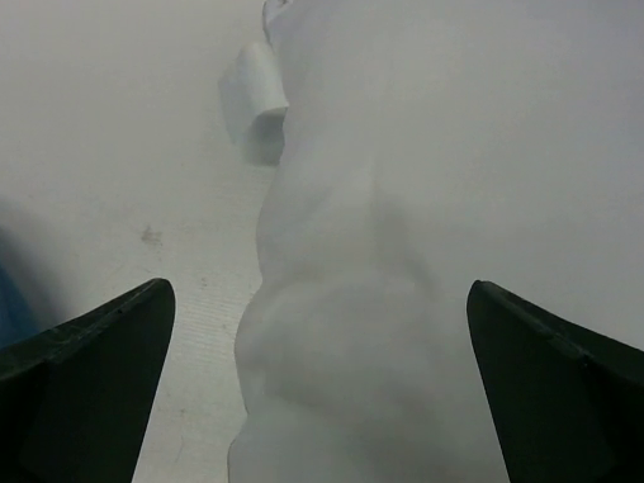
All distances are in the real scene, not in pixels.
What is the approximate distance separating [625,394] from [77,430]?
3.65 inches

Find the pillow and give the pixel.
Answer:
(488,173)

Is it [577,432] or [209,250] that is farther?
[209,250]

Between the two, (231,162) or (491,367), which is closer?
(491,367)

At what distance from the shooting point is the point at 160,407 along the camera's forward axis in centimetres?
35.7

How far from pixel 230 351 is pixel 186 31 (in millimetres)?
268

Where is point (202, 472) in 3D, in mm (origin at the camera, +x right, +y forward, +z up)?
(-82, 346, -158)

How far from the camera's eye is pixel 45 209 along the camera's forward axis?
392 mm

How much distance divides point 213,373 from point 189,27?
284 mm

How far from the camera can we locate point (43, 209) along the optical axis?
39.2 cm

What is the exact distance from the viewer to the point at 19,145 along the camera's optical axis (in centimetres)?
40.3

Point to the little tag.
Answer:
(250, 89)

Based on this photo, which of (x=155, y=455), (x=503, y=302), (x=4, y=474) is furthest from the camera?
(x=155, y=455)

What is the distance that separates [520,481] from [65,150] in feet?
1.326

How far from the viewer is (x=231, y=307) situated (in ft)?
1.208

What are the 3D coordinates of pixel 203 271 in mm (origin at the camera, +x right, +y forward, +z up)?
(-88, 375, -23)

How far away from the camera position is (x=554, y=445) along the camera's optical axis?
0.094 metres

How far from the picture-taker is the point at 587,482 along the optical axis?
0.270ft

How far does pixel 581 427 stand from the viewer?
0.275ft
